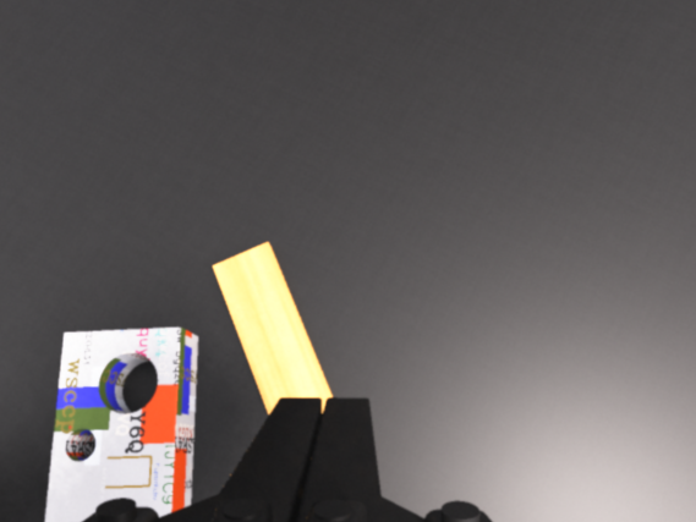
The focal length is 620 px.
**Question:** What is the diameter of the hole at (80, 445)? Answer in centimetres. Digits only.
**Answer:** 1.5

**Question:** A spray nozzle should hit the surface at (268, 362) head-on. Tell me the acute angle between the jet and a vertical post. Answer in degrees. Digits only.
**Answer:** 0

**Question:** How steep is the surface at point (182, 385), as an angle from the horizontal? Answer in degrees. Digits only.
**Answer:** 89

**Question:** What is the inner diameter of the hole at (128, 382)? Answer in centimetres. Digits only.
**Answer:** 2.9

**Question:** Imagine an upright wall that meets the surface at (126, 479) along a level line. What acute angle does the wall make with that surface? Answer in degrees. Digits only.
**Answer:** 90

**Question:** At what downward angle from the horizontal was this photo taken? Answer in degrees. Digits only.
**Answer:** 71

